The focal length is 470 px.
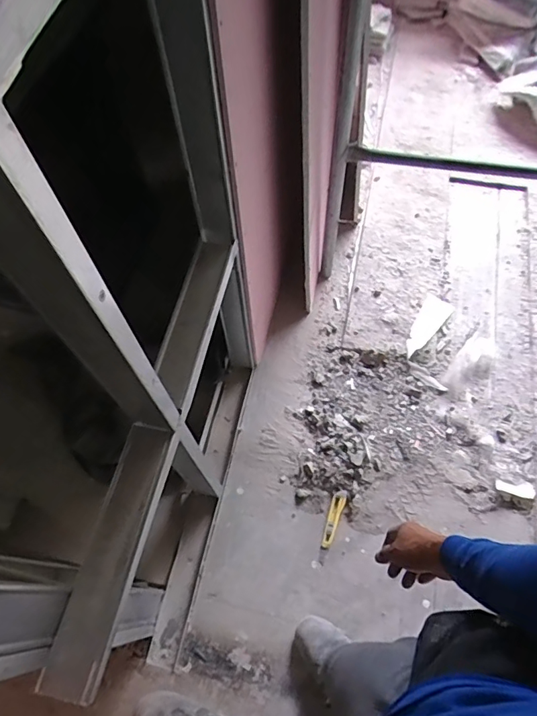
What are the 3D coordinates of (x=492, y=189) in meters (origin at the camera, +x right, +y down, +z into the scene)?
(0.858, -0.645, 1.813)

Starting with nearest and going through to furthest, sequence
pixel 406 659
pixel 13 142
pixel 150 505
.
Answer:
pixel 13 142 < pixel 406 659 < pixel 150 505

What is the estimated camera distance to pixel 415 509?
128.9 centimetres

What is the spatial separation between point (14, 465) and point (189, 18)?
4.279 feet

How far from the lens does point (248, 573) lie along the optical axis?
4.009 feet

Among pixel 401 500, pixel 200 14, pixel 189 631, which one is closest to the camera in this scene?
pixel 200 14

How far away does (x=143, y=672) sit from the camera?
1.128 meters

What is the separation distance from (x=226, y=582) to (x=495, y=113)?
2102mm

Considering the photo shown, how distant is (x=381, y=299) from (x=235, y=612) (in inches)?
40.18

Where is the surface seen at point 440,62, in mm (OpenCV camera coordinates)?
(779, -1337, 2138)

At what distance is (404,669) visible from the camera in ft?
1.626

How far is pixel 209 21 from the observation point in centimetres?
60.8

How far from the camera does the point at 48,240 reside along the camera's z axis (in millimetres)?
367

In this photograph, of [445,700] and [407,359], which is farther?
[407,359]

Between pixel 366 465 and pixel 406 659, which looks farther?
pixel 366 465

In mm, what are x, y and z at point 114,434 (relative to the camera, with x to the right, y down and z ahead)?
(-436, 218, 1339)

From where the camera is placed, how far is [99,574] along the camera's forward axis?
0.686 meters

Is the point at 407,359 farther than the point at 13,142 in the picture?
Yes

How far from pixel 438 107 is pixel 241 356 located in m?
1.512

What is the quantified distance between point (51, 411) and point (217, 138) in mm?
1097

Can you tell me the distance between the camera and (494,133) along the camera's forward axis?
204.7cm

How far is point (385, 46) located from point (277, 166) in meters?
1.555

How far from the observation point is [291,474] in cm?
133.9
